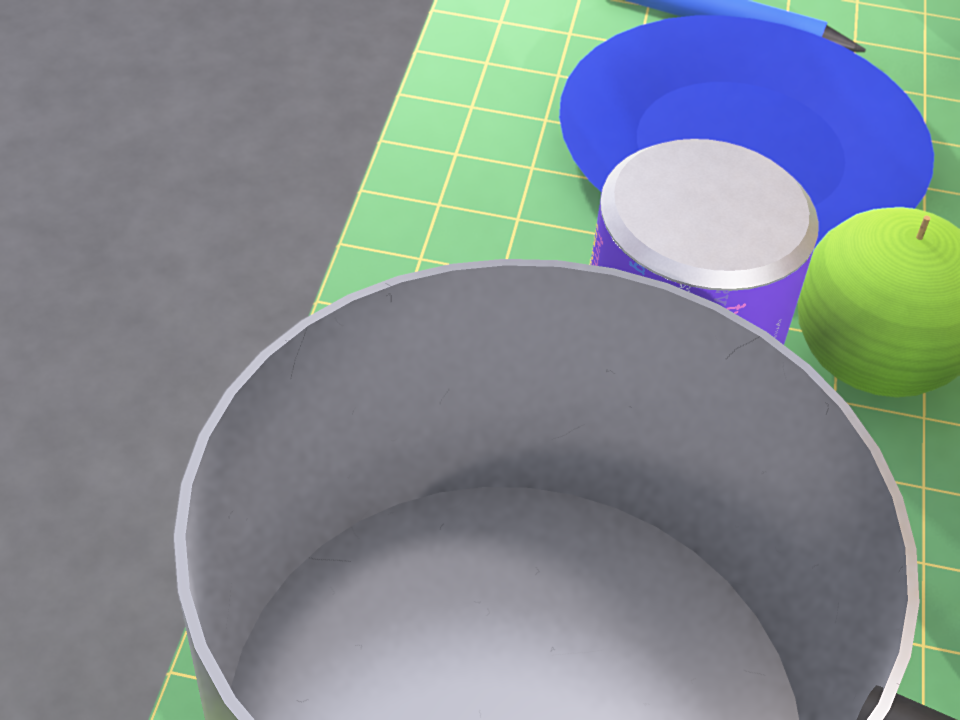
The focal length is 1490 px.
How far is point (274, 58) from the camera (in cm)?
217.9
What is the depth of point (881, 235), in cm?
55.8
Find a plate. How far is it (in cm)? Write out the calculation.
Location: (754, 107)
Opposite edges: (570, 75), (932, 172)
Size in the image = √((932 − 570)² + (172 − 75)²) = 375 px
Real size ≈ 17.1 cm
Depth = focal length × real size / size in the image = 1490 × 17.1 / 375 = 67.9 cm
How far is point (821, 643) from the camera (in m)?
0.470
